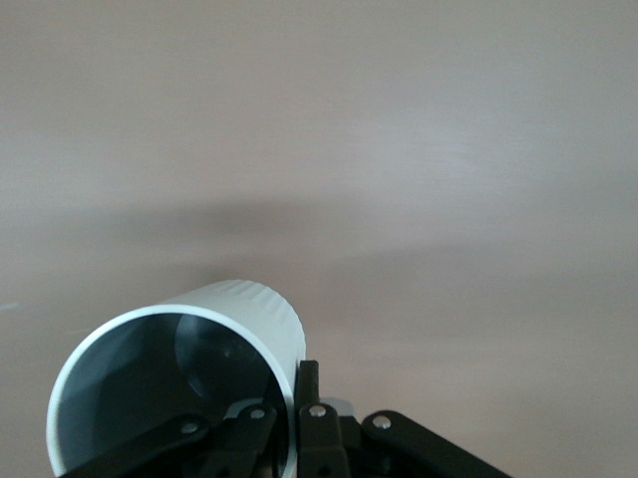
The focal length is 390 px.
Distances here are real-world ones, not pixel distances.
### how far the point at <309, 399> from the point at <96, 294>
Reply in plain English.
That's roughly 27.9 centimeters.

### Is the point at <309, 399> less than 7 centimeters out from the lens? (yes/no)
No

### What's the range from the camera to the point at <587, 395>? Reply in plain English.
It's 33.0 centimeters away.

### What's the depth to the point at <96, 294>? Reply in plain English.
It's roughly 33.1 centimeters from the lens.

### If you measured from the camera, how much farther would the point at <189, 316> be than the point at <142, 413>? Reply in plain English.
About 4.3 centimeters.

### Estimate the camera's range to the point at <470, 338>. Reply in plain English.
Depth: 32.6 centimeters.

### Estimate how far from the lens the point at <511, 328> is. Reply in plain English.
The point at <511, 328> sits about 32.3 centimeters away.

